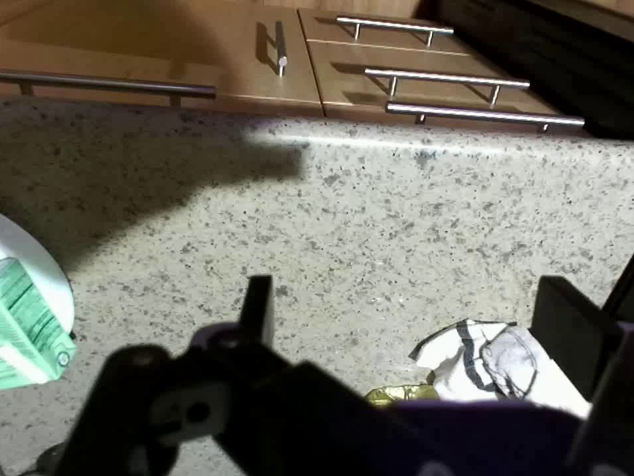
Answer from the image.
camera to the spot at pixel (621, 453) distance pls
Answer: 7.3 cm
camera to the green box at (4, 330) distance pls
Answer: 39.8 cm
camera to the spot at pixel (86, 416) distance pls
Answer: 9.0 cm
camera to the spot at pixel (358, 256) distance pls
Answer: 46.1 cm
camera to the spot at pixel (533, 233) distance pls
Answer: 46.4 cm
camera to the spot at pixel (59, 381) distance pls
Answer: 52.1 cm
Let me know whether the spot at pixel (520, 168) is farther from the camera than 80 cm.
Answer: no
How much distance separates the camera from the spot at pixel (1, 286)?
Answer: 39.3 cm
